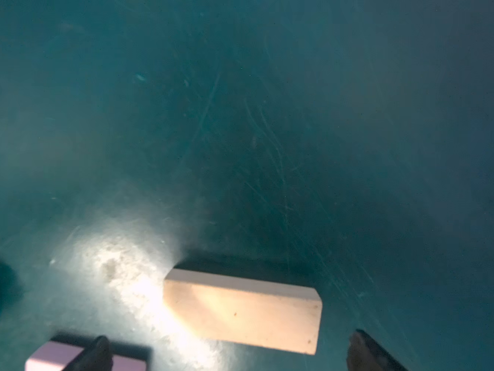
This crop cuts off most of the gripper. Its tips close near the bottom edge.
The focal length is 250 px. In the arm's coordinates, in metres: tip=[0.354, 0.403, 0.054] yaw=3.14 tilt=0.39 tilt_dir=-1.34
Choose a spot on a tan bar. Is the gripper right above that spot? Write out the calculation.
Tan bar: pixel (242, 314)
Going straight down, the gripper lands at: (226, 314)
Gap right in the image ~ 0.008 m
Gap up in the image ~ 0.000 m
Image right, in the arm's axes = (cos(yaw), sin(yaw)) = (cos(3.14), sin(3.14)) = (-1.000, 0.002)
Image up, in the arm's axes = (-sin(yaw), cos(yaw)) = (-0.002, -1.000)
Move = gap right * image right + gap up * image up = 0.008 * (-1.000, 0.002) + 0.000 * (-0.002, -1.000) = (-0.008, 0.000) m
Target = tip + move = (0.354, 0.403) + (-0.008, 0.000) = (0.346, 0.403) m
Length of the move = sqrt((-0.008)**2 + 0.000**2) = 0.008 m
Lined up (within 0.02 m)? 0.008 < 0.02, so yes
